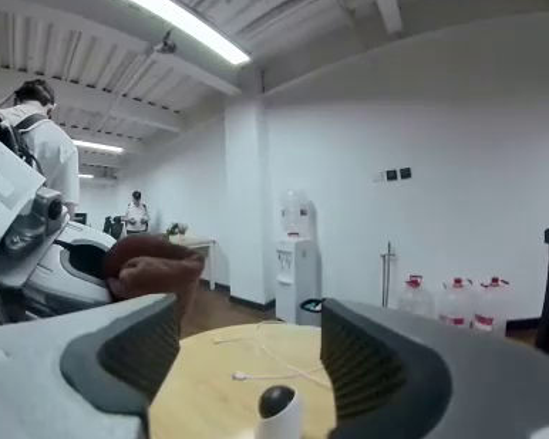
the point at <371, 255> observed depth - 1.72 m
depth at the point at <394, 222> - 1.61 m
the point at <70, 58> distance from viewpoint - 1.36 m
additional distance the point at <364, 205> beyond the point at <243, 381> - 1.35 m
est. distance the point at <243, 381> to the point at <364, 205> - 1.62 m
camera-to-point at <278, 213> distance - 2.19 m
